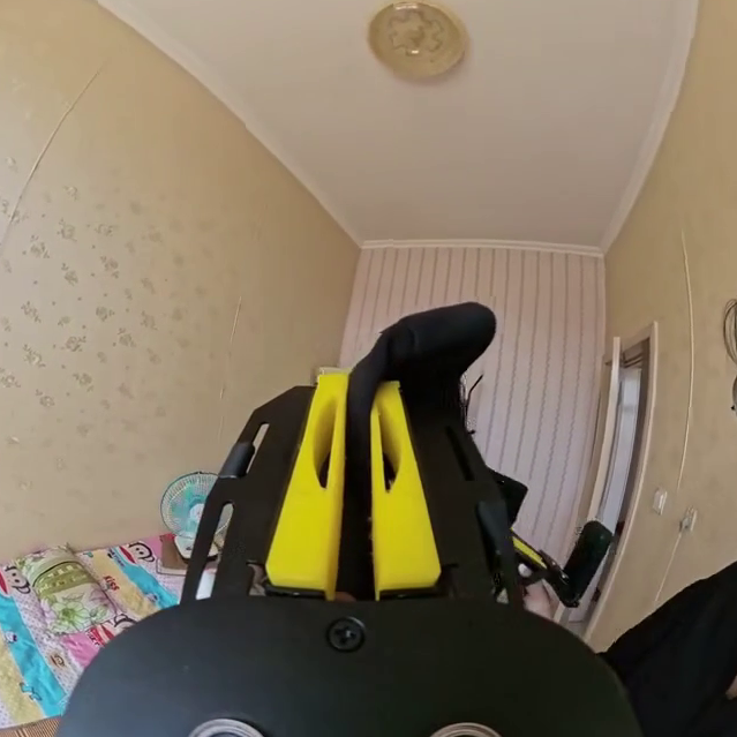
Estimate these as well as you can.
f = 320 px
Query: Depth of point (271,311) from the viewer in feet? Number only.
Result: 7.4
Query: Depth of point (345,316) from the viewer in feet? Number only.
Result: 10.0
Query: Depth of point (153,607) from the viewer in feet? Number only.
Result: 3.4
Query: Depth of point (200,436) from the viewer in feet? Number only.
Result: 6.0
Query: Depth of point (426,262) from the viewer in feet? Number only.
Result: 9.3
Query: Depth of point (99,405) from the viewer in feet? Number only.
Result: 4.3
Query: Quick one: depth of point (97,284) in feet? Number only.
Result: 4.0
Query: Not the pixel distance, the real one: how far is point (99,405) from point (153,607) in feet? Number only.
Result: 3.4
